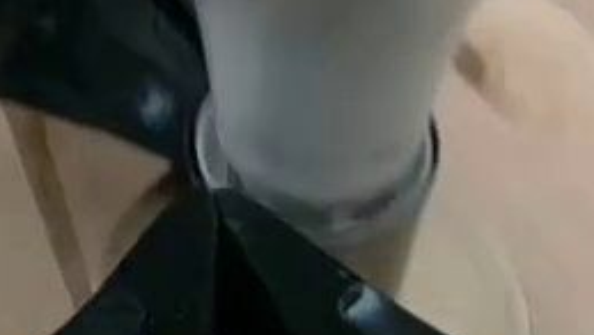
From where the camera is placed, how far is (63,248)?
0.196 meters

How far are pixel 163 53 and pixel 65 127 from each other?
0.070 m

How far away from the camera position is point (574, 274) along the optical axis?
0.200 meters

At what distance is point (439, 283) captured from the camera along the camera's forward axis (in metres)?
0.197

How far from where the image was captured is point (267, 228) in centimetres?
9.2

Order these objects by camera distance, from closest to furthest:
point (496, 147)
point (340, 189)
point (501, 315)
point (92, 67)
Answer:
point (340, 189) → point (92, 67) → point (501, 315) → point (496, 147)

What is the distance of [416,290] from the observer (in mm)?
195

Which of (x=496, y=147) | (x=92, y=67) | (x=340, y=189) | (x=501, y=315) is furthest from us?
(x=496, y=147)

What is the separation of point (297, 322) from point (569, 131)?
17.5cm

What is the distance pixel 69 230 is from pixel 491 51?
0.140m

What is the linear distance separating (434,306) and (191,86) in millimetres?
80

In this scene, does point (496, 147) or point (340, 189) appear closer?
point (340, 189)

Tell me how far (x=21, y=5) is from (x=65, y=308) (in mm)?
81

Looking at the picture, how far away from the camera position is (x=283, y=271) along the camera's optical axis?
7.9cm

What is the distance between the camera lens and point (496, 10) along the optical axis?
0.254 metres

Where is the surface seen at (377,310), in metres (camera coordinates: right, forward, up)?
(0.007, 0.073, -0.013)

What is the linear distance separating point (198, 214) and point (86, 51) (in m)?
0.084

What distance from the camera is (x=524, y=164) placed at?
0.718 ft

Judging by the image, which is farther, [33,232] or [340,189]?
[33,232]

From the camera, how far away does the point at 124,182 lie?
0.209 metres

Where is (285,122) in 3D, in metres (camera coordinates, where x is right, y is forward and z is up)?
(-0.002, 0.116, 0.007)

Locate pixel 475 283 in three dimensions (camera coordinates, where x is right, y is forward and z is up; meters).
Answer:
(0.042, 0.197, -0.027)
